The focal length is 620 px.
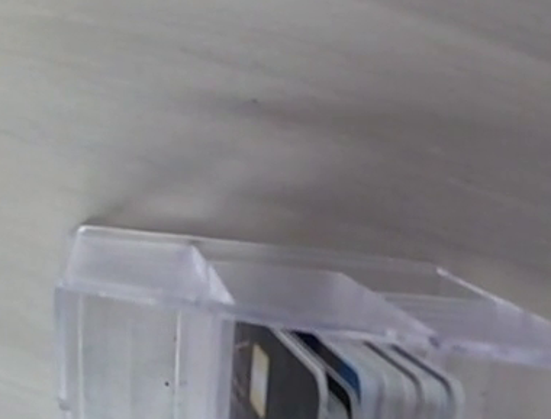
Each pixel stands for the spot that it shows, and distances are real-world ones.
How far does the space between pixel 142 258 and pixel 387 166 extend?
2.39 inches

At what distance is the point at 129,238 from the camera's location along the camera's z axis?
14.7 centimetres

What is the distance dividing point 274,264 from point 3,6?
0.103m

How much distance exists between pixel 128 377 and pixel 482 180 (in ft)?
0.325

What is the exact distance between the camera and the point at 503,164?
137mm

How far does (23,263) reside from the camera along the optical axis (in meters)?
0.150

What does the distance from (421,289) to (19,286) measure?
0.340 feet

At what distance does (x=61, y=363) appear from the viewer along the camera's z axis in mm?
151

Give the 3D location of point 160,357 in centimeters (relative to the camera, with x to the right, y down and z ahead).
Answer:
(-2.9, 3.5, 14.5)

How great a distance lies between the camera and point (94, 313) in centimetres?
14.8

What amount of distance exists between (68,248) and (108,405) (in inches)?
1.62

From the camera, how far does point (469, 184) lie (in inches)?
5.43

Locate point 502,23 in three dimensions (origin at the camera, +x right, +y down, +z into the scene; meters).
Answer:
(0.052, -0.046, 0.134)

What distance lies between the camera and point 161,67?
0.470 feet

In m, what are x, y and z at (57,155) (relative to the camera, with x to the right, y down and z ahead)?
(-0.056, -0.015, 0.147)

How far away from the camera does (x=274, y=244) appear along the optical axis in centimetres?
14.4

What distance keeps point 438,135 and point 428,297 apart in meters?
0.038

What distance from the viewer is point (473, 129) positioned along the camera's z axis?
0.449ft
